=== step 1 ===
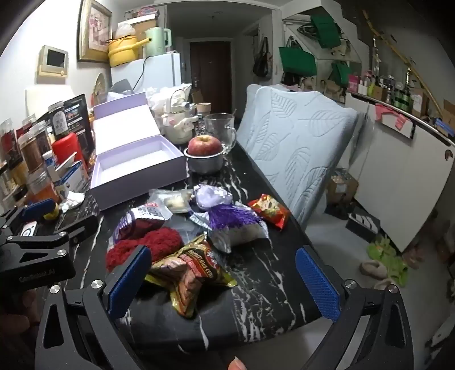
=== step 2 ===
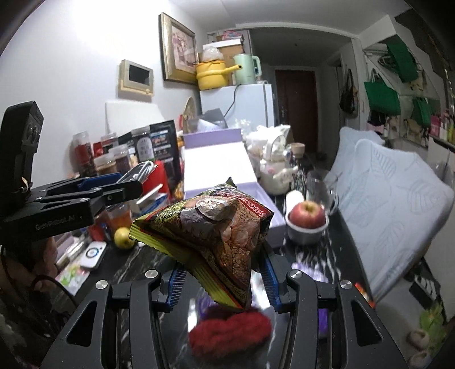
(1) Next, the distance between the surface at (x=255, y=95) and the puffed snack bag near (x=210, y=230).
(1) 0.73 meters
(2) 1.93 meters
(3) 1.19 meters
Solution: (3)
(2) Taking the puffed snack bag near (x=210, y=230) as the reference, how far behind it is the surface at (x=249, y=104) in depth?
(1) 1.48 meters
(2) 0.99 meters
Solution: (2)
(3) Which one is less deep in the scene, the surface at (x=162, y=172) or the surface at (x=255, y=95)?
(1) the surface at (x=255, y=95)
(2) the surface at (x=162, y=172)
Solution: (2)
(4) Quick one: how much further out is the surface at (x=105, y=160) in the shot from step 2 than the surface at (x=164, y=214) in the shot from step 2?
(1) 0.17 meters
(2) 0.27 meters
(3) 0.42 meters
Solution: (2)
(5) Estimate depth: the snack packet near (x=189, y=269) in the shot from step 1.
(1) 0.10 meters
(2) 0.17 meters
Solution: (2)
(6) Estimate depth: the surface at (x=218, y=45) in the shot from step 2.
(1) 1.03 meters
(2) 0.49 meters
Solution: (1)
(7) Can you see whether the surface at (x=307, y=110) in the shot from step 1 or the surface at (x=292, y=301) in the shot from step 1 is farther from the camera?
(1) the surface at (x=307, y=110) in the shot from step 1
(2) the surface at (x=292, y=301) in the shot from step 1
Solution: (1)
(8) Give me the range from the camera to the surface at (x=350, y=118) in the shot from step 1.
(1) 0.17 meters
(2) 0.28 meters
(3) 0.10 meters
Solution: (2)
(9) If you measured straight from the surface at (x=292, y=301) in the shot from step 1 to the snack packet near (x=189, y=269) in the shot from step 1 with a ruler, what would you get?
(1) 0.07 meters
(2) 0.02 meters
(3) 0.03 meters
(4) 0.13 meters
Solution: (4)
